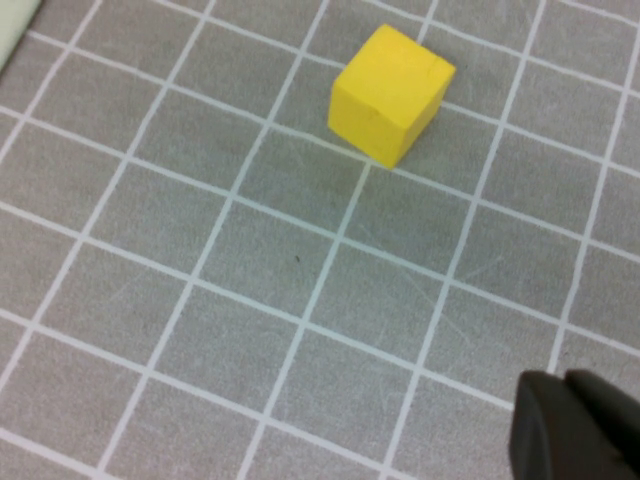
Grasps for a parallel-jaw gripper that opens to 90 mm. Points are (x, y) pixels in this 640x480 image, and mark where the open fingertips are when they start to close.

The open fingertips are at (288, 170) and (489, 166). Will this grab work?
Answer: No

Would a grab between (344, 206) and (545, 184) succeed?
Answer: No

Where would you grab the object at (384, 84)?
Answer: [[329, 76], [440, 147]]

